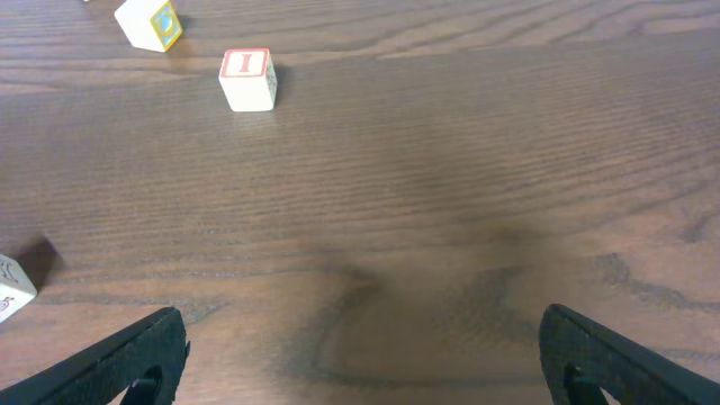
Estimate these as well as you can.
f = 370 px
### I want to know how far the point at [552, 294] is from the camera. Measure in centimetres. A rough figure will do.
19 centimetres

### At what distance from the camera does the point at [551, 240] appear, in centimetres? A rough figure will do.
21 centimetres

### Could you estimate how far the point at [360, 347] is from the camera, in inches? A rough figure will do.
7 inches

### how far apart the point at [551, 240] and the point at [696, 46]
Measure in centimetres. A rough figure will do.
23 centimetres

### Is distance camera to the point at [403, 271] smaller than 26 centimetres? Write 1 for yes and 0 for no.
1

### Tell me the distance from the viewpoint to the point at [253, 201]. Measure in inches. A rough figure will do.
9 inches

